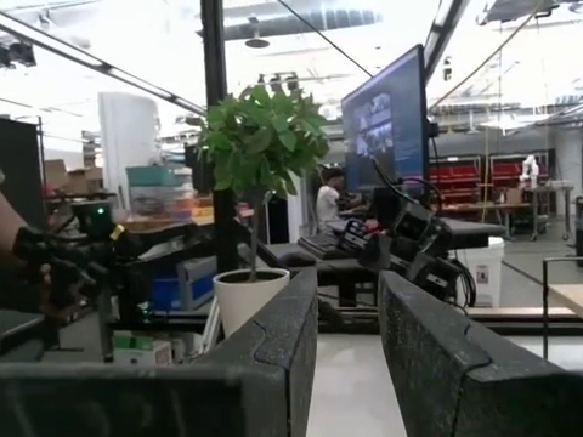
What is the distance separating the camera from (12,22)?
136.96 inches

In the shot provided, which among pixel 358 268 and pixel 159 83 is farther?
pixel 159 83

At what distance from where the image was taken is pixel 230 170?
0.625 m

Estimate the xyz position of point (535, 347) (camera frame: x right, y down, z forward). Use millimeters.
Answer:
(421, 224, 650)

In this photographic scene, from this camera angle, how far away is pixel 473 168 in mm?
4670

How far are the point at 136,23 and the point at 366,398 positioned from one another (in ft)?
13.407

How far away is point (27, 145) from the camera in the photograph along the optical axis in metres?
2.240

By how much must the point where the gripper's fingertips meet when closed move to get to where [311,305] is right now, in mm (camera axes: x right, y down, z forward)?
(-12, 0, -22)

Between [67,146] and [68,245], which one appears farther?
[67,146]

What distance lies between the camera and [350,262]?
1197mm

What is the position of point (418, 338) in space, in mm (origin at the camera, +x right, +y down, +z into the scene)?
(24, 22, 72)

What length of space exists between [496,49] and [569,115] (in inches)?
47.68

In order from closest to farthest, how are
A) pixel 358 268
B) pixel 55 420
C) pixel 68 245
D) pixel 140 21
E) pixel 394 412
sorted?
1. pixel 55 420
2. pixel 394 412
3. pixel 68 245
4. pixel 358 268
5. pixel 140 21

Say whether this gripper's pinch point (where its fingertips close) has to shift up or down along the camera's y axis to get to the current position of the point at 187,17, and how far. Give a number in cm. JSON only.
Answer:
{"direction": "up", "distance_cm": 186.9}

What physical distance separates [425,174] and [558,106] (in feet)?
14.885

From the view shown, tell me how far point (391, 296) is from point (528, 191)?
5.322 metres

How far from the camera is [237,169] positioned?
616mm

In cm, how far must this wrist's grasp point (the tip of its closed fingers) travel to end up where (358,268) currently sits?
106.5

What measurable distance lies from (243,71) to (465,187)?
2.949m

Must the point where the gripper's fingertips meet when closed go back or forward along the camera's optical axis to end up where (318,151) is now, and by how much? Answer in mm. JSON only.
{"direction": "forward", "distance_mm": 507}

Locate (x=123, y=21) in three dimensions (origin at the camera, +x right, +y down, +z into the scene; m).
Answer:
(-1.547, -1.822, 3.687)

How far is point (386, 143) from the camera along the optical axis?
132.3 cm

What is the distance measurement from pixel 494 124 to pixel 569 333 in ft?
15.073

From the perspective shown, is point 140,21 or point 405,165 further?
point 140,21

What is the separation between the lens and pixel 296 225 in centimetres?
221.9

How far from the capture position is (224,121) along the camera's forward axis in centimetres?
61.2

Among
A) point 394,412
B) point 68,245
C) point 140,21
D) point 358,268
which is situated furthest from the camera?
point 140,21
